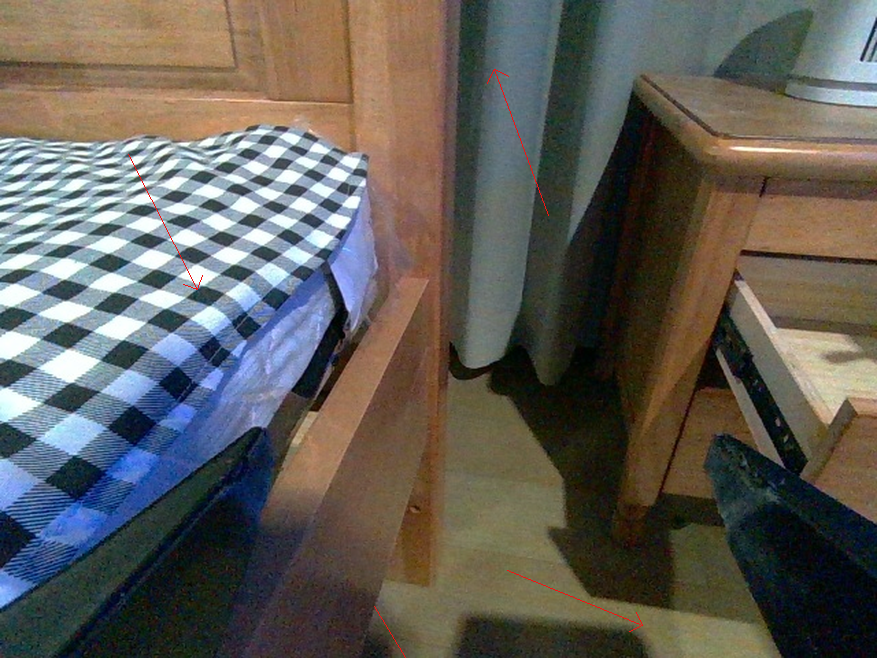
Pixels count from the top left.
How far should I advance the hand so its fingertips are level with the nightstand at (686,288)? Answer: Something like 35.1 centimeters.
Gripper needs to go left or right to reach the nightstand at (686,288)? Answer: Right, that's it.
